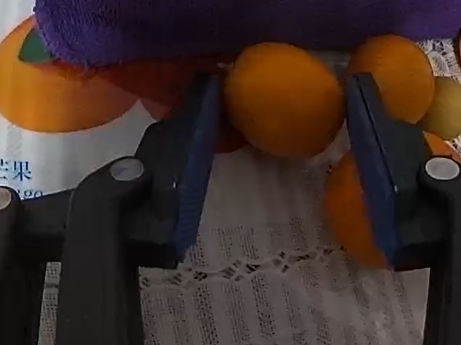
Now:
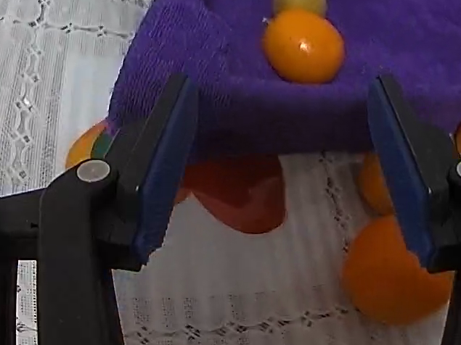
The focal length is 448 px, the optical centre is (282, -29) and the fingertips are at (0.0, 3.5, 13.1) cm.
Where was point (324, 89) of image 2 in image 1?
out of view
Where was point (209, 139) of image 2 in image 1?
[162, 27]
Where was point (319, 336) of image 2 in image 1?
[297, 284]
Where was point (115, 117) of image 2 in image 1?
[43, 6]
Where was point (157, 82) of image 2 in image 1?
out of view
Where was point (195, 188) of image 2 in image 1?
[143, 94]
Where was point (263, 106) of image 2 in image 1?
out of view
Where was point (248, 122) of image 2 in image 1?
[209, 5]
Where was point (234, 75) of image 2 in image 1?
out of view
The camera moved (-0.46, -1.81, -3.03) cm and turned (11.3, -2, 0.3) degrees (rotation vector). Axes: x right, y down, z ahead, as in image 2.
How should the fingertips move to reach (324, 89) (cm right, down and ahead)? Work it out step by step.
In image 1: out of view, so can't triangulate
Estimated depth ~ 15.9 cm
Right of the camera ~ 1.6 cm
Down from the camera ~ 4.3 cm
Offset = (right, down, depth) - fingertips = (1.6, 4.3, 15.9) - (0.0, 3.5, 13.1) = (1.6, 0.8, 2.8) cm
Is that point where the fingertips would close? no
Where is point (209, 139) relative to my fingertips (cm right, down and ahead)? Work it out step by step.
In image 1: (162, 27)
Lens distortion: large, but it mostly cancels out here
Without the rotation = (162, 27) rotated by (-11.3, 2, -0.3) degrees = (174, 120)
Disparity in x = 174 - 209 = -35 px
Pixels from centre = 174 - 282 = -108 px
Depth = (focal length * move right - pixels from centre * move ahead) / disparity = (448 * (-0.46) - (-108) * (-3.03)) / (-35) = (-206.08 - 327.24) / (-35) = -533.32 / (-35) = 15.2 cm
Right of the camera ~ -2.6 cm
Down from the camera ~ 6.1 cm
Offset = (right, down, depth) - fingertips = (-2.6, 6.1, 15.2) - (0.0, 3.5, 13.1) = (-2.6, 2.6, 2.1) cm
Is that point where the fingertips would close? no
